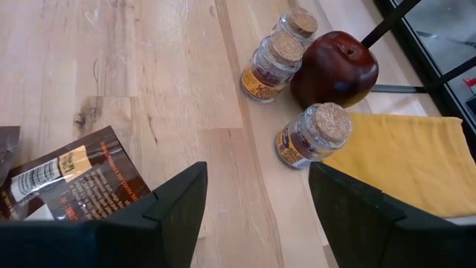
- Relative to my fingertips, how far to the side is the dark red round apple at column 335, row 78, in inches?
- 2.7 in right.
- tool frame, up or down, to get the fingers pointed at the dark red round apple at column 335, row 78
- In the gripper frame, the vertical direction toward the dark red round apple at column 335, row 78 is up.
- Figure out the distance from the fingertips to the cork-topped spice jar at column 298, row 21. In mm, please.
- About 164 mm from the cork-topped spice jar at column 298, row 21.
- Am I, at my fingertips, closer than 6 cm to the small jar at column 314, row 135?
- No.
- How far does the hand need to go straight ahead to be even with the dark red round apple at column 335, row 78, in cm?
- It's 10.5 cm.
